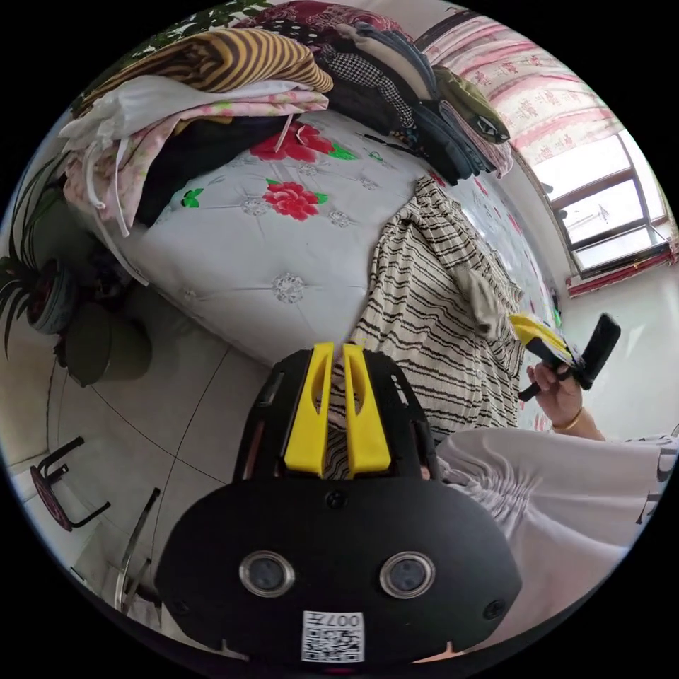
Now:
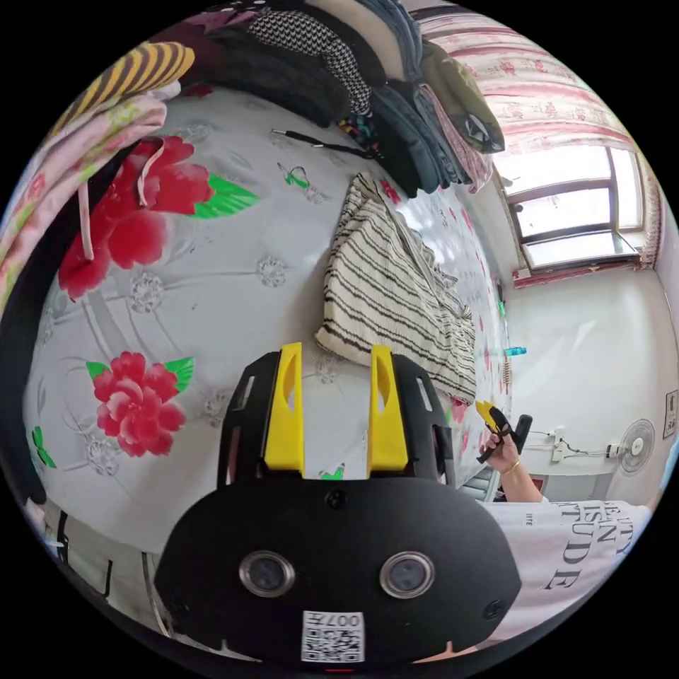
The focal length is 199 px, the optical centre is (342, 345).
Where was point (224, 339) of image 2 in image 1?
[344, 195]
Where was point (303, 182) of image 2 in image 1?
[378, 158]
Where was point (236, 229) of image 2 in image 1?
[348, 165]
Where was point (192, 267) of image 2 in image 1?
[328, 170]
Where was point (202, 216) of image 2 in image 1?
[331, 156]
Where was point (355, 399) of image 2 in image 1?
[417, 257]
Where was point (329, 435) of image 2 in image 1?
[400, 264]
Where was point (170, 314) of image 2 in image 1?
[318, 179]
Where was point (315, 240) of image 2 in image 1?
[388, 182]
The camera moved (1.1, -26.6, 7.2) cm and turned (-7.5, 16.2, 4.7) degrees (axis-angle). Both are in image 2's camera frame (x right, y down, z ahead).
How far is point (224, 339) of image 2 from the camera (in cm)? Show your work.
Same point in image 1: (344, 195)
Lens distortion: too large to triangulate
Depth ≈ 15.2 cm
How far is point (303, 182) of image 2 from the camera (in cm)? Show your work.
Same point in image 1: (378, 158)
Lens distortion: too large to triangulate
Depth ≈ 22.1 cm
